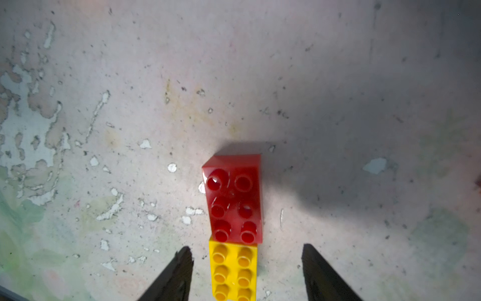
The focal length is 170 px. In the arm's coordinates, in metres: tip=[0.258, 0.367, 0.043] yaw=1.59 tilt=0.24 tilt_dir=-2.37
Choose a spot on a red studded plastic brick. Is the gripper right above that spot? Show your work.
Red studded plastic brick: at (234, 201)
Going straight down, the gripper lands at: (245, 242)
Offset right in the picture: about -0.007 m
Offset up in the picture: about 0.024 m
Picture right, in the arm's axes = (cos(yaw), sin(yaw)) = (cos(1.59), sin(1.59)) = (-0.019, 1.000)
Picture up, in the arm's axes = (-sin(yaw), cos(yaw)) = (-1.000, -0.019)
Move = offset right * picture right + offset up * picture up = -0.007 * (-0.019, 1.000) + 0.024 * (-1.000, -0.019) = (-0.024, -0.007) m
Goal = tip + move = (0.258, 0.367) + (-0.024, -0.007) = (0.234, 0.360) m
Length of the move = sqrt((-0.024)^2 + (-0.007)^2) = 0.025 m
Lined up (within 0.02 m)? 0.025 >= 0.02, so no
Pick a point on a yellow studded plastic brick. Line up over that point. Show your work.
Yellow studded plastic brick: at (234, 271)
Going straight down, the gripper lands at: (245, 242)
Offset right in the picture: about -0.008 m
Offset up in the picture: about -0.027 m
Picture right, in the arm's axes = (cos(yaw), sin(yaw)) = (cos(1.59), sin(1.59)) = (-0.019, 1.000)
Picture up, in the arm's axes = (-sin(yaw), cos(yaw)) = (-1.000, -0.019)
Move = offset right * picture right + offset up * picture up = -0.008 * (-0.019, 1.000) + (-0.027) * (-1.000, -0.019) = (0.027, -0.007) m
Goal = tip + move = (0.258, 0.367) + (0.027, -0.007) = (0.285, 0.360) m
Length of the move = sqrt(0.027^2 + (-0.007)^2) = 0.028 m
Lined up to begin with (within 0.02 m)? 0.028 >= 0.02, so no
